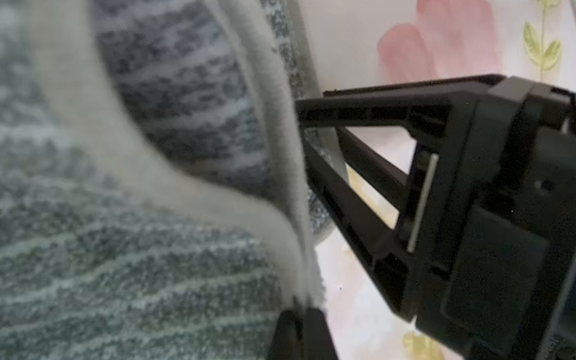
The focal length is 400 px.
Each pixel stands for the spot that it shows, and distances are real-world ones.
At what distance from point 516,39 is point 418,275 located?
0.696 feet

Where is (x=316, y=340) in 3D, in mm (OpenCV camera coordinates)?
(6, 29, 88)

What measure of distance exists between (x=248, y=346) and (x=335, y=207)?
0.057 metres

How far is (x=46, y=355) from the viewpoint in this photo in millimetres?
111

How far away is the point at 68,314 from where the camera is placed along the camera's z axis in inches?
4.18

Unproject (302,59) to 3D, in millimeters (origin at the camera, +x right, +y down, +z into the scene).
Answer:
(6, -51, 175)

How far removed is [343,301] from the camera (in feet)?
0.713

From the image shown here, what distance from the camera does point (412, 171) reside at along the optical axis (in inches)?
5.10

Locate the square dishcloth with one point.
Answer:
[14,190]

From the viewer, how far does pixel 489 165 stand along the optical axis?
0.108 m

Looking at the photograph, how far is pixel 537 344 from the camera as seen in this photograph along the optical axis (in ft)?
0.370

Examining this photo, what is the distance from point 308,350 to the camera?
0.283ft

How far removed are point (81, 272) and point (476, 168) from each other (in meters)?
0.102

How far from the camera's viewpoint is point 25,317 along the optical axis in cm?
10.5
